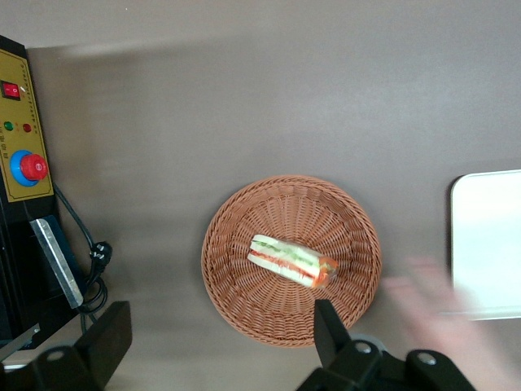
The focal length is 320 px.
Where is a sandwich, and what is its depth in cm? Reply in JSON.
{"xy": [291, 261], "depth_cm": 47.8}
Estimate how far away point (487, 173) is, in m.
0.533
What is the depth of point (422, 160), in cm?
53.8
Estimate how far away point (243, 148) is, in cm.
54.9
